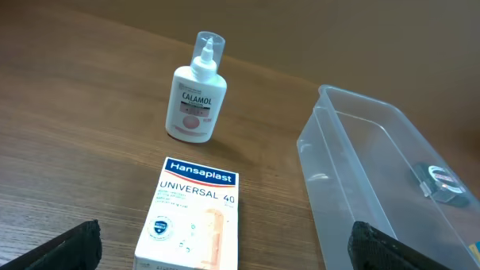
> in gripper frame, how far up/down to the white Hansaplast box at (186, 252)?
95 mm down
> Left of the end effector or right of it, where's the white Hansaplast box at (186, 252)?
Left
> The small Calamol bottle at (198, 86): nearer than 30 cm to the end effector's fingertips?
Yes
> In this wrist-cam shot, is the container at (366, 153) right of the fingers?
Yes
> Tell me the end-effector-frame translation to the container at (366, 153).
217 mm right, 117 mm down and 281 mm forward
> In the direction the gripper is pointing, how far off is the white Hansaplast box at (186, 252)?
Roughly 74 mm
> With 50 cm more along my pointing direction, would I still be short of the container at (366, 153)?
No
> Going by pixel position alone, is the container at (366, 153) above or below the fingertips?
Above
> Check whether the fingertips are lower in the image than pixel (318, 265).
No
